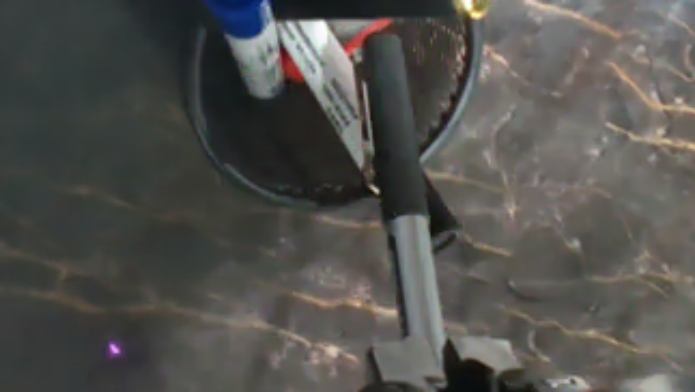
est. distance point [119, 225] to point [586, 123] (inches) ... 7.6
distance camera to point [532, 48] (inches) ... 15.2
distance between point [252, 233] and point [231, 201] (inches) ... 0.7
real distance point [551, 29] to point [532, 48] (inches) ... 0.4
